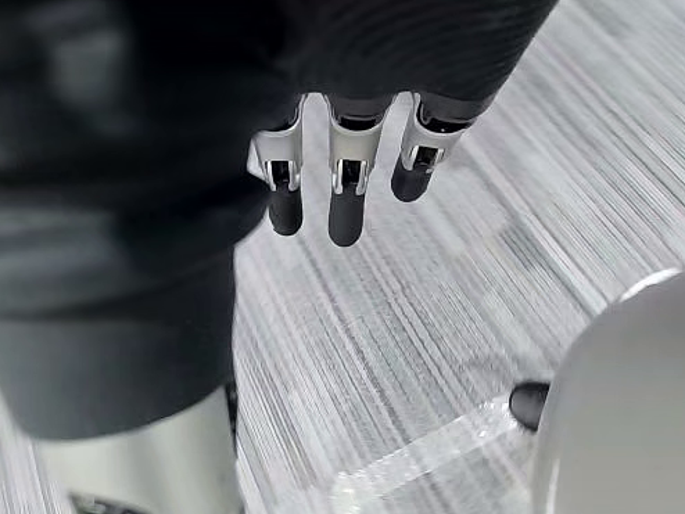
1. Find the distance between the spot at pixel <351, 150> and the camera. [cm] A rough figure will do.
Around 14 centimeters.
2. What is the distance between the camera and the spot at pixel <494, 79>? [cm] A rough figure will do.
The camera is 8 centimeters from the spot at pixel <494, 79>.
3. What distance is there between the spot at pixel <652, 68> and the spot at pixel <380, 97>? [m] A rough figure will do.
~0.62 meters
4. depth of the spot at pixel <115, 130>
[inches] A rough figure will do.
Approximately 2 inches.
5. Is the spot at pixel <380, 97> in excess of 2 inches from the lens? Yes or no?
Yes
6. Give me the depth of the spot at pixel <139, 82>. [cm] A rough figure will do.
It's roughly 4 centimeters from the lens.
